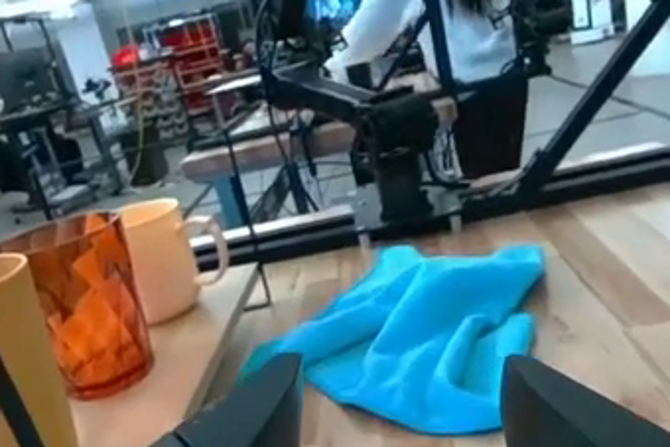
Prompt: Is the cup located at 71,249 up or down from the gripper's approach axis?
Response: down

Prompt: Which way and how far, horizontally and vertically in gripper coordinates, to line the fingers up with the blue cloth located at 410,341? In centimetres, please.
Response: 3.1 to the right / 15.5 down

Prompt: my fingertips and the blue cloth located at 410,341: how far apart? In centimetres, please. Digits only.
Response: 37.4

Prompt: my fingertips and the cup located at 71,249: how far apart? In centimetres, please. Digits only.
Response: 35.7

